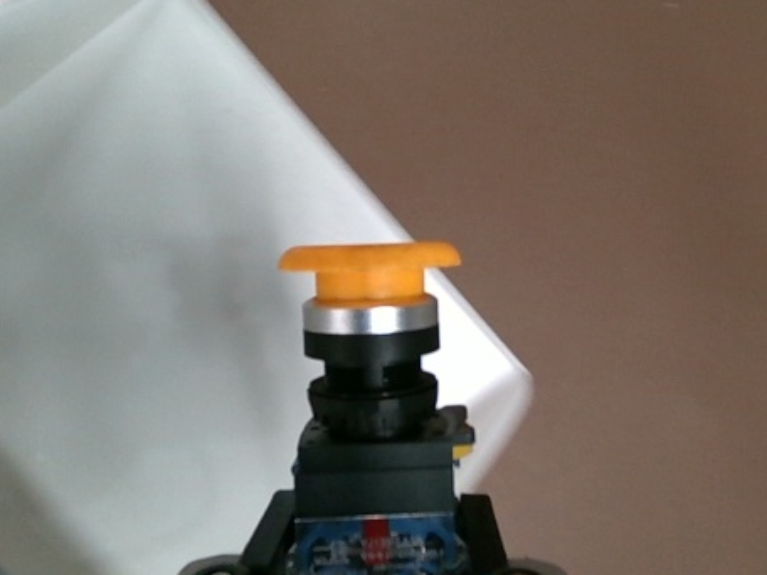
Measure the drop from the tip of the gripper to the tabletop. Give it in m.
0.356
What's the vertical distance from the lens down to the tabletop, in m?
0.520
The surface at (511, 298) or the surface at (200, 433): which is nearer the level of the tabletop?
surface at (511, 298)
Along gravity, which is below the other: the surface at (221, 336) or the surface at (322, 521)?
surface at (221, 336)
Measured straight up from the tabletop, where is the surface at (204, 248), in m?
0.210
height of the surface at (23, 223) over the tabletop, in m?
0.212
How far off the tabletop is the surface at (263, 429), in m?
0.206
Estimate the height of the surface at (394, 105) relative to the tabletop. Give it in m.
0.000
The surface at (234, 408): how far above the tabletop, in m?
0.207
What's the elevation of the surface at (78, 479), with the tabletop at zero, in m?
0.204
